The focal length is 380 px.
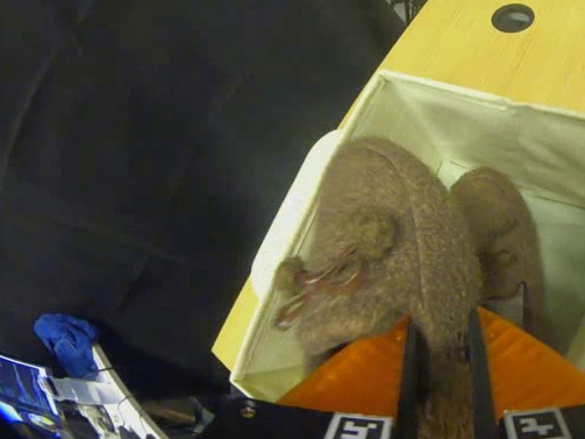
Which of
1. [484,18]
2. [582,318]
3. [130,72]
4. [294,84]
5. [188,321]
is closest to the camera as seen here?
[582,318]

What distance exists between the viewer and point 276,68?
0.741m

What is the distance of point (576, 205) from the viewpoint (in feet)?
0.865

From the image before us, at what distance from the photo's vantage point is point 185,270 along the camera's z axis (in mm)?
905

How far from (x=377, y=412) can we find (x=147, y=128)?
2.356 ft

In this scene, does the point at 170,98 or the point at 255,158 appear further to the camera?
the point at 255,158

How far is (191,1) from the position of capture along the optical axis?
57.4 centimetres

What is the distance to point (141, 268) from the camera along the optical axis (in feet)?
2.745

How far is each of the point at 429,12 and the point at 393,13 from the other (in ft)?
1.317

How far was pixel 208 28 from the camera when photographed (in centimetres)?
62.5

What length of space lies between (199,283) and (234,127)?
0.444 metres

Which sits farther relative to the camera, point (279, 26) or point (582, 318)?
point (279, 26)

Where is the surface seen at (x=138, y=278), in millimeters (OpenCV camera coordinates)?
(-376, 165, 848)

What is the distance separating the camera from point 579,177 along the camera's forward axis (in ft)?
0.685

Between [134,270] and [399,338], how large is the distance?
0.820 m

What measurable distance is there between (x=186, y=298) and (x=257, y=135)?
49.5 cm

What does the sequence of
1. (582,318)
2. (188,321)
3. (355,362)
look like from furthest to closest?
(188,321) > (582,318) > (355,362)

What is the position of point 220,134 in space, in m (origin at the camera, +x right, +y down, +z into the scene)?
(-0.159, -0.191, 0.778)

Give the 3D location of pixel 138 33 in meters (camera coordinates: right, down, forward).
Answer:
(-0.309, -0.339, 0.568)

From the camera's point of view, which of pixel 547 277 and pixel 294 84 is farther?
pixel 294 84

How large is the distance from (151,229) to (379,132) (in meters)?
0.667

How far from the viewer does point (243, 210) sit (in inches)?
36.00

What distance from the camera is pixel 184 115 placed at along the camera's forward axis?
71.3cm
